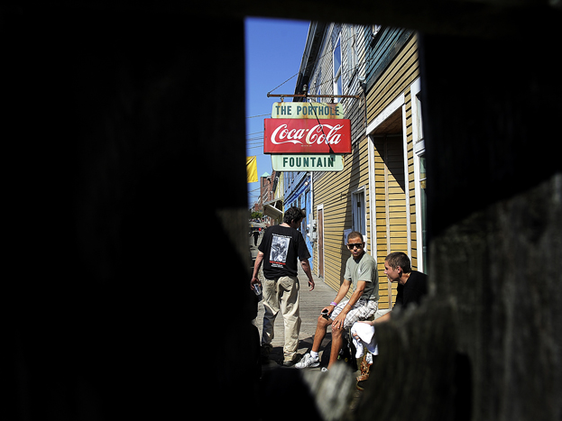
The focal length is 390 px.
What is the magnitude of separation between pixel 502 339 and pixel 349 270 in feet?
13.7

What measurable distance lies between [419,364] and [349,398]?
124mm

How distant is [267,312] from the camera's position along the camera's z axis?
4.99 meters

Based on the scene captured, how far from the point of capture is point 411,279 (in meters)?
3.48

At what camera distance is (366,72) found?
256 inches

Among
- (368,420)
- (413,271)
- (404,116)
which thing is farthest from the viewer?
(404,116)

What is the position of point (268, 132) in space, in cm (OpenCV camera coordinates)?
(-22, -137, 687)

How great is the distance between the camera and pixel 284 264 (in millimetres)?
4936

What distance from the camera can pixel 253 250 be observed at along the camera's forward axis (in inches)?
1010

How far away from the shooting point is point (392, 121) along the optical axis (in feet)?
18.1

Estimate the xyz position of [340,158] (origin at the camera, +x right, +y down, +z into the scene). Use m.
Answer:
(1.06, -0.93, 6.92)

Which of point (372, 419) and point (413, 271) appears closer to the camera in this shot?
point (372, 419)

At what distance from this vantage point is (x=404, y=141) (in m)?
4.99

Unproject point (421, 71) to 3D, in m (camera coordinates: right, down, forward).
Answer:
(0.26, -0.26, 0.73)

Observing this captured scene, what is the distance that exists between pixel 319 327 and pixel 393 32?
3.88 meters

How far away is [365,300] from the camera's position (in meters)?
4.37

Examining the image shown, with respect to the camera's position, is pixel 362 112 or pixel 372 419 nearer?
pixel 372 419

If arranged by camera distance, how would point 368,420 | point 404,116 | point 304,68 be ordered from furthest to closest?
point 304,68
point 404,116
point 368,420

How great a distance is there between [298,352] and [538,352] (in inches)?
176

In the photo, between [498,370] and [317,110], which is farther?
[317,110]

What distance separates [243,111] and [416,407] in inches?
22.0

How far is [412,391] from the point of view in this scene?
2.02 feet

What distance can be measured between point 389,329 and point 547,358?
268mm
